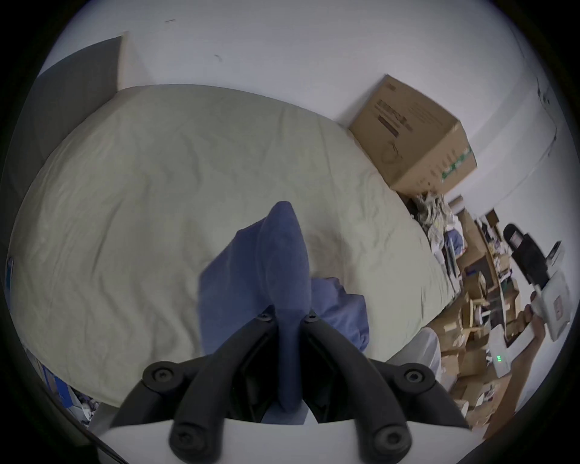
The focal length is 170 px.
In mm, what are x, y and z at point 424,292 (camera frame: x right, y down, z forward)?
(456, 203, 443)

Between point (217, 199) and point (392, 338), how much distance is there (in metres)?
0.48

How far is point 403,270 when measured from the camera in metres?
0.43

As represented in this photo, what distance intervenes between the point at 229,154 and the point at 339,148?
0.51m

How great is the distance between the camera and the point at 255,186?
0.35 metres

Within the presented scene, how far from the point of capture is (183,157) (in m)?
0.31

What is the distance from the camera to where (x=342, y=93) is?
2.553 ft

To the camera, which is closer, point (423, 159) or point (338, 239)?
point (338, 239)

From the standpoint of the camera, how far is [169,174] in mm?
274

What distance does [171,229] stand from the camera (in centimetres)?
23.1

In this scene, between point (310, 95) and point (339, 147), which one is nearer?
point (339, 147)

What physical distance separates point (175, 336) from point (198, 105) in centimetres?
68.7

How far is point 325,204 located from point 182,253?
1.083 ft

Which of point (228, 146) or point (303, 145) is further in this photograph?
point (303, 145)

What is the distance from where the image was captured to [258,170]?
14.86 inches

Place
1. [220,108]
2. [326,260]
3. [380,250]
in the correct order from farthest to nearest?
1. [220,108]
2. [380,250]
3. [326,260]

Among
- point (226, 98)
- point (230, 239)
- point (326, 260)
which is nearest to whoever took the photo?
point (230, 239)

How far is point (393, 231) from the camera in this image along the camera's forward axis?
0.51 m

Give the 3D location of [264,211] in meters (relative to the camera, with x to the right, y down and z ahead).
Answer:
(-0.050, -0.041, 0.326)

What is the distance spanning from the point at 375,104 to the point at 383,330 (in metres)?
1.14

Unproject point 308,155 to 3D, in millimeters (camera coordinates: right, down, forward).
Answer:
(56, -245, 509)

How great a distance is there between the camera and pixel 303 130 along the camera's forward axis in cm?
61.5

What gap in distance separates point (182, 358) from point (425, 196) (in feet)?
3.80
